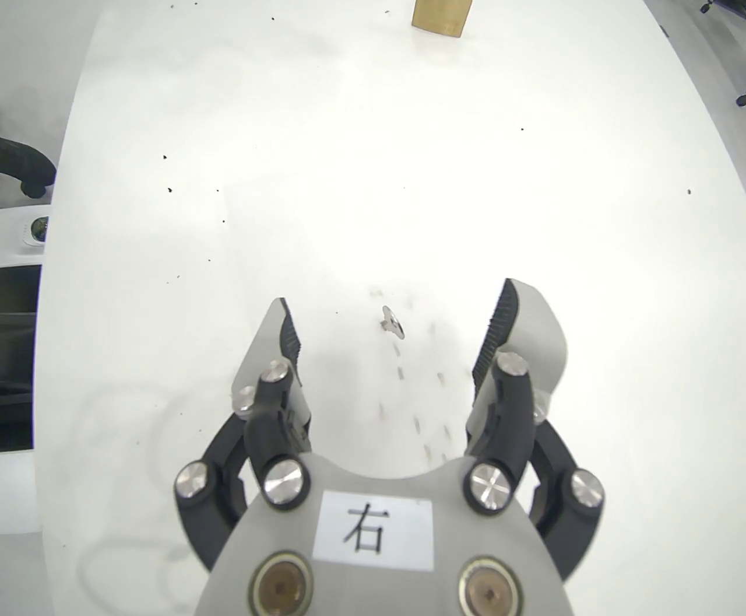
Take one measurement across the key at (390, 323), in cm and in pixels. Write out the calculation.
Physical size ≈ 1.9 cm
Endpoints: (383, 313), (400, 339)
Size in pixels = √((400 − 383)² + (339 − 313)²) = 31 px
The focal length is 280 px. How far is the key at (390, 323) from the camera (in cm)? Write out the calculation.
Depth = focal length × physical size / size in pixels = 280 × 1.9 / 31 = 17.2 cm
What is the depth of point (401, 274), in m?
0.180
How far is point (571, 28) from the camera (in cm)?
25.1
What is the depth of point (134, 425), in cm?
15.0
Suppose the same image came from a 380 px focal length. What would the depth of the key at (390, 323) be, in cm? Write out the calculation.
Depth = focal length × physical size / size in pixels = 380 × 1.9 / 31 = 23.3 cm
